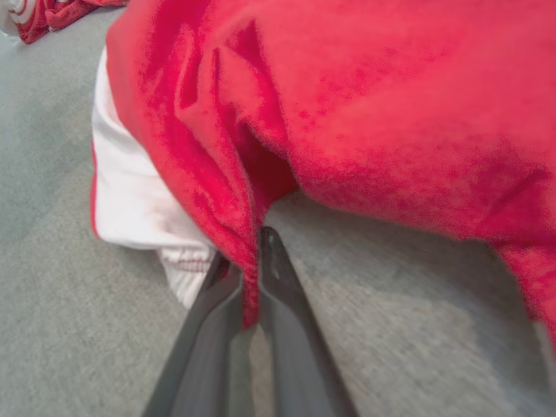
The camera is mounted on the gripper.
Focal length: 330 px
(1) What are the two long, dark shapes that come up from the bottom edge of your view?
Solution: Your gripper's fingers
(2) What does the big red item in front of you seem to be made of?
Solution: Soft fabric
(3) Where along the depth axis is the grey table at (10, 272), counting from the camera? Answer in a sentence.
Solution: The grey table at (10, 272) is at a depth of 12.7 cm.
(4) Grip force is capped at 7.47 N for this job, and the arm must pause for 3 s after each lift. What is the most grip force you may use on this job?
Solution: You may use at most 7.47 N of grip force.
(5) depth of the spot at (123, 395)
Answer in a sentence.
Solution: The camera's distance to the spot at (123, 395) comes out to 9.0 cm.
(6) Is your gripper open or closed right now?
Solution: Closed, or nearly so
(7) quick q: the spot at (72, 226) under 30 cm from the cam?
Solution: Yes.
